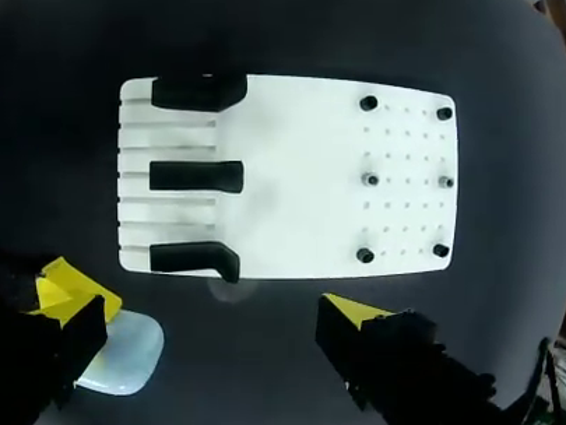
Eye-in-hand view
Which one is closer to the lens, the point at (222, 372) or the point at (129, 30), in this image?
The point at (129, 30) is in front.
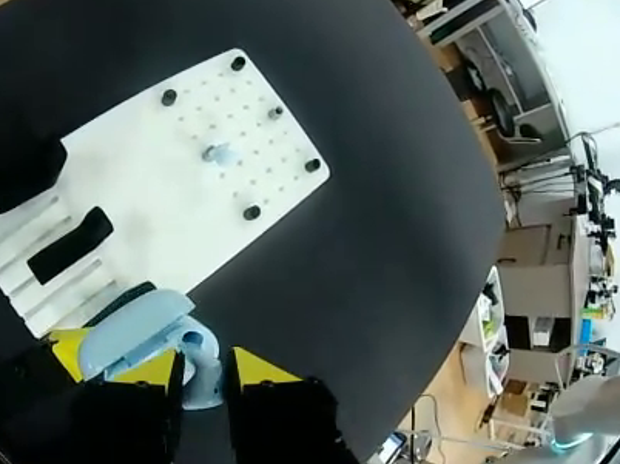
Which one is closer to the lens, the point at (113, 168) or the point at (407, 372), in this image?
The point at (113, 168) is in front.
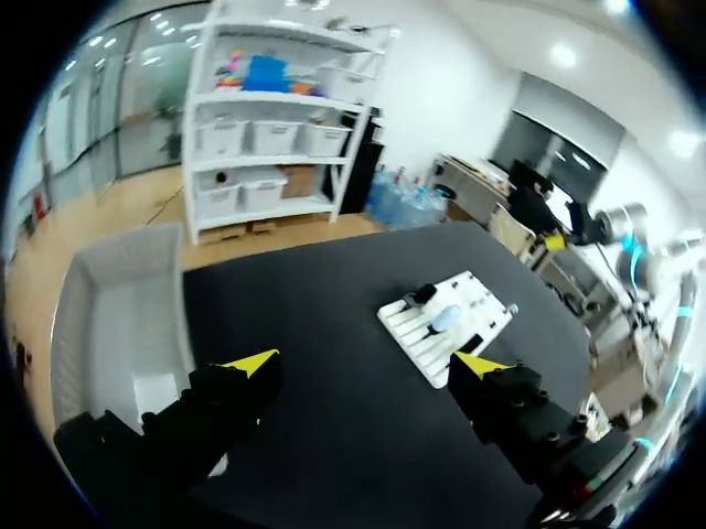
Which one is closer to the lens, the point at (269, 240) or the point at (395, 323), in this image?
The point at (395, 323) is in front.
